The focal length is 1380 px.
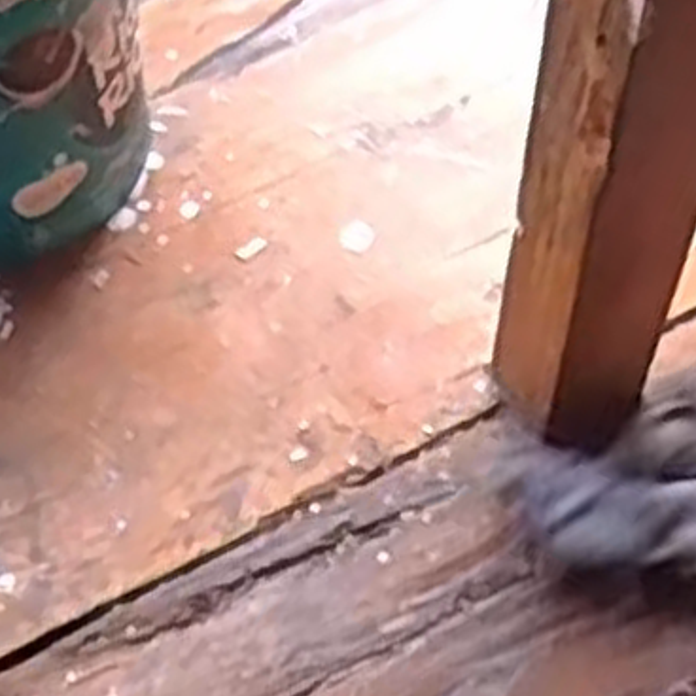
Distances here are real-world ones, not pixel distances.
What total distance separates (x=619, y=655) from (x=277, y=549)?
0.121m

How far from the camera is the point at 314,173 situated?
58.8cm

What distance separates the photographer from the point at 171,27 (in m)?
0.628

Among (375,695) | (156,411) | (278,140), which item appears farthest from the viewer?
(278,140)

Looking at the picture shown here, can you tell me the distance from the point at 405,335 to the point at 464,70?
141 mm

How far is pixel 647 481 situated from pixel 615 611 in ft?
0.148

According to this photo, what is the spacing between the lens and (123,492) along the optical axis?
51.1 centimetres

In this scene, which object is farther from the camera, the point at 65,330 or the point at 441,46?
the point at 441,46

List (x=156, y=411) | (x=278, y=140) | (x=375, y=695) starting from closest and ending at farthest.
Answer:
1. (x=375, y=695)
2. (x=156, y=411)
3. (x=278, y=140)

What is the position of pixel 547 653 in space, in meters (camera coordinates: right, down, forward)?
(0.067, 0.102, 0.481)

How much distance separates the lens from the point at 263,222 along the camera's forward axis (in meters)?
0.574

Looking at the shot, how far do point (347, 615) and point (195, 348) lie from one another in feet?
0.402

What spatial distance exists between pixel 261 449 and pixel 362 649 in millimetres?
83

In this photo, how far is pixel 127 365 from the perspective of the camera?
0.540m

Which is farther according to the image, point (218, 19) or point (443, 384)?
point (218, 19)

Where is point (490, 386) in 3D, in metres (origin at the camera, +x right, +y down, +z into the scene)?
(0.053, 0.014, 0.529)

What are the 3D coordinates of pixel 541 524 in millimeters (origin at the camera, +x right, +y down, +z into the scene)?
(65, 60, 481)

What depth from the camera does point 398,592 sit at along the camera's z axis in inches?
19.41

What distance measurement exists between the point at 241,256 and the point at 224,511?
11.3 cm

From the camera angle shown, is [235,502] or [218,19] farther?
[218,19]

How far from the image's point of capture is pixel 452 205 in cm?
58.0

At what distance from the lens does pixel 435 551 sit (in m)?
0.500

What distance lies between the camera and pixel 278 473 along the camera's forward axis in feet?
1.690
